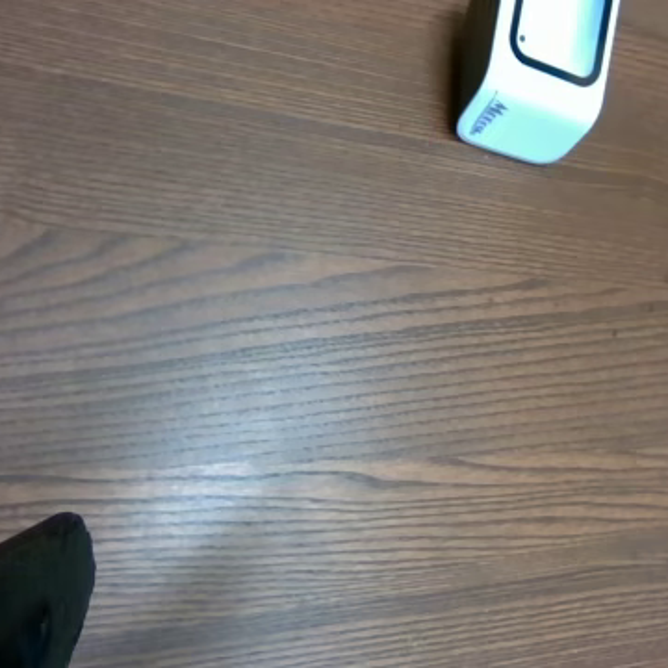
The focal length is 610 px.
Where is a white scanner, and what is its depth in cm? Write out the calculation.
Location: (537, 43)
Endpoints: (460, 74), (604, 83)
Size in pixels = sqrt((604 - 460)^2 + (83 - 74)^2) = 144 px
Real size ≈ 9.6 cm
Distance from the camera = focal length * real size / size in pixels = 610 * 9.6 / 144 = 40.7 cm
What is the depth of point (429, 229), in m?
0.391
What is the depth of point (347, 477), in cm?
32.8
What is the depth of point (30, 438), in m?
0.271
